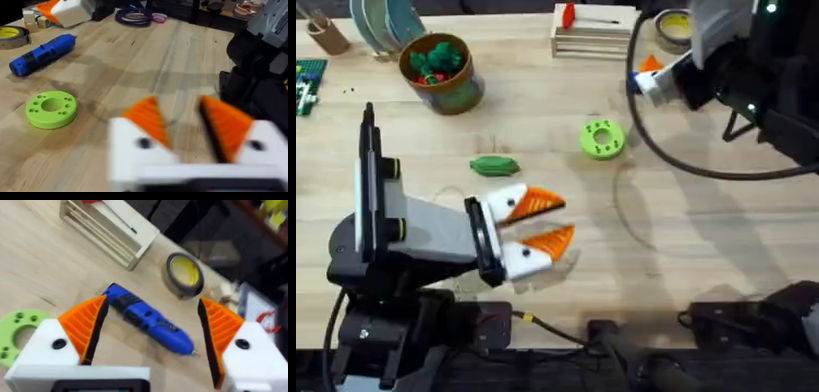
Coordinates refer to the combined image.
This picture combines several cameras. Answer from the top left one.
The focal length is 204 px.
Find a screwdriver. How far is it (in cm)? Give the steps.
Pixel: (42, 54)
Edges: (39, 45), (48, 63)
Apparent span = √((48 − 39)² + (63 − 45)²) = 20 px
Real span ≈ 4.7 cm
Depth = focal length × real span ÷ apparent span = 204 × 4.7 ÷ 20 = 47.9 cm
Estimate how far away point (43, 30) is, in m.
0.674
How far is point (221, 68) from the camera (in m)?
0.604
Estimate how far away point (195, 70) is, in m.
0.574
